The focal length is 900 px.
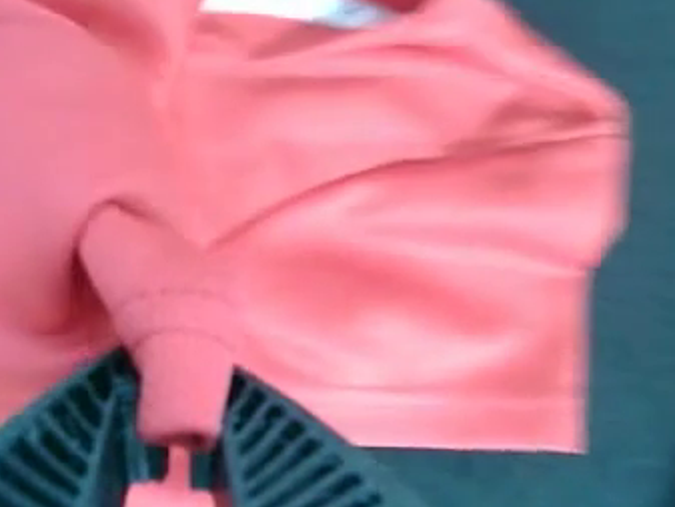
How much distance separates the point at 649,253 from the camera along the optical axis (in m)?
0.282

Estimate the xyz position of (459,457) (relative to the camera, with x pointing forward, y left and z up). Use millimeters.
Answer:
(266, -35, -59)

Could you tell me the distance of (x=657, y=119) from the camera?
0.284m

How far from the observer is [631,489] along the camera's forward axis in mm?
277

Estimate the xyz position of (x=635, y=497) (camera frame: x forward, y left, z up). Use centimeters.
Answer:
(27.7, -8.7, -7.1)

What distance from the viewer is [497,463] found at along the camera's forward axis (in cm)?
26.8

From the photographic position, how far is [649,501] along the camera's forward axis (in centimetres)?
27.8

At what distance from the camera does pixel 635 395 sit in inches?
10.97

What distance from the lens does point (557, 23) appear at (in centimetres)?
27.8

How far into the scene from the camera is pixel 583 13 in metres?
0.280

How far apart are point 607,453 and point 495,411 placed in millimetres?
55

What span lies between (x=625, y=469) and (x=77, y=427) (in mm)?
208

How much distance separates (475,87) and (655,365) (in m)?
0.104

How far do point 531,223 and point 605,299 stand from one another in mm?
53

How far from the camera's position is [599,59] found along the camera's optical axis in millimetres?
280

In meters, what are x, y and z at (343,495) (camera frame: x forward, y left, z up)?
(0.100, -0.001, -0.027)
